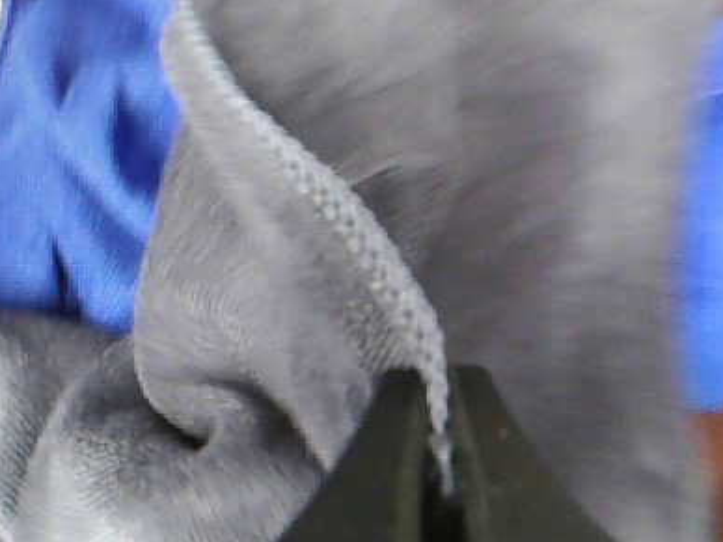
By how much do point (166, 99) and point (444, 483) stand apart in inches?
5.82

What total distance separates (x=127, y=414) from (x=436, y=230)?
8.2 centimetres

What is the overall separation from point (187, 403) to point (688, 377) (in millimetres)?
128

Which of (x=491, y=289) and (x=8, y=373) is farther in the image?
(x=491, y=289)

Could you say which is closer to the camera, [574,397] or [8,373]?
[8,373]

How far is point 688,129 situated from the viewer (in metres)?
0.219

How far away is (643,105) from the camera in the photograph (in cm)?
21.9

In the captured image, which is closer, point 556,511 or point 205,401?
point 556,511

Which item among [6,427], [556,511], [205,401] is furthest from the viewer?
[6,427]

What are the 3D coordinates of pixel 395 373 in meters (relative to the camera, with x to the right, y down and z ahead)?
(0.004, 0.013, 0.116)

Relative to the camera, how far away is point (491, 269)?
0.750 ft

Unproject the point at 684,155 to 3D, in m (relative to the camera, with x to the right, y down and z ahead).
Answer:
(0.079, -0.028, 0.218)

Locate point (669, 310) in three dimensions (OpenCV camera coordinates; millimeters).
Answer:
(75, 10, 222)

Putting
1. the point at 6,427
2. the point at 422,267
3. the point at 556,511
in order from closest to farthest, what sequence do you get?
the point at 556,511 → the point at 6,427 → the point at 422,267

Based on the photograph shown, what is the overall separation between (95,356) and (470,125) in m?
0.102

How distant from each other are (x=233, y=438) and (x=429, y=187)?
3.04 inches

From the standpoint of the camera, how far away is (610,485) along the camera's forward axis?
0.763ft

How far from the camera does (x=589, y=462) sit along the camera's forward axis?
0.233 metres

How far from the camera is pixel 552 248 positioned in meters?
0.225

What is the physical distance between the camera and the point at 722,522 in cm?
23.9

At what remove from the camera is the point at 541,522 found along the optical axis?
83mm

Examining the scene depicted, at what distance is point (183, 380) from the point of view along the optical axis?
17.7 centimetres

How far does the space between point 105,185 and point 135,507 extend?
7.8 centimetres
